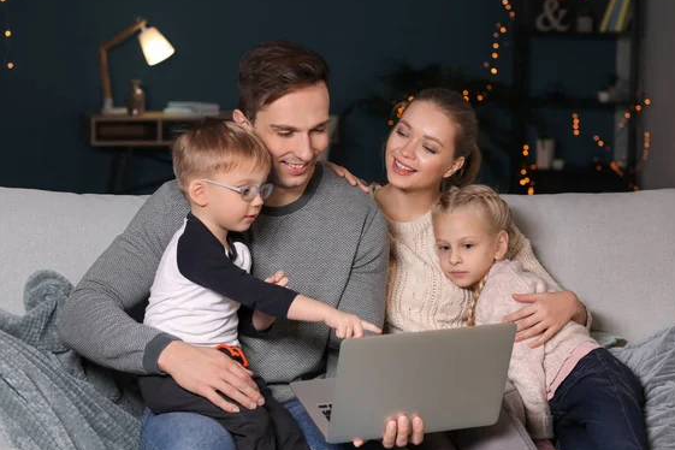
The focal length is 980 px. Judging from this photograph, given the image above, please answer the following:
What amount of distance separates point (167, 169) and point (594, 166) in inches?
99.5

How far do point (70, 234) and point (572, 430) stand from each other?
1.14m

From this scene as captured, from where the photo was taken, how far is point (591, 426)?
1.92 metres

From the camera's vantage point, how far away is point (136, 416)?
2.00 metres

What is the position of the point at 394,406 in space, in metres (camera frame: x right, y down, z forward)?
(0.09, 0.30, 1.62)

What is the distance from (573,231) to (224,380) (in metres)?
1.13

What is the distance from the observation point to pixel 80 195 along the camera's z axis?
2.25m

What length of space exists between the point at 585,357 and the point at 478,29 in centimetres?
426

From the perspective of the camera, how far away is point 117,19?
553 cm

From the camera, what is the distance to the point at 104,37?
18.2ft

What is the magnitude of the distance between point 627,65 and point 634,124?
41cm

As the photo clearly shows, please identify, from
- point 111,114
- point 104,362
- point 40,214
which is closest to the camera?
point 104,362

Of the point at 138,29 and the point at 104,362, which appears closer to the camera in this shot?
the point at 104,362

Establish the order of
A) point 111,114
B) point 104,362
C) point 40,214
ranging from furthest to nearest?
1. point 111,114
2. point 40,214
3. point 104,362

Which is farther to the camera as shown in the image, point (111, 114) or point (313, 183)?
point (111, 114)

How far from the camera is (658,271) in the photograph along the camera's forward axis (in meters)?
2.45

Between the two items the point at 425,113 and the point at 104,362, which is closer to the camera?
the point at 104,362

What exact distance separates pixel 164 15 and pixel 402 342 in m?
4.44

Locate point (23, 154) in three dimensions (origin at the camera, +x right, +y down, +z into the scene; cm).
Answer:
(-177, -40, 551)

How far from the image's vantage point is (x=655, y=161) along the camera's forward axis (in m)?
5.51

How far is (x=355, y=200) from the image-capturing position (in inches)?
80.3

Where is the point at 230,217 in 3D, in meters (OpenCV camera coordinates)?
(-0.19, -0.01, 1.77)

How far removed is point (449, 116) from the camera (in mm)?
2198
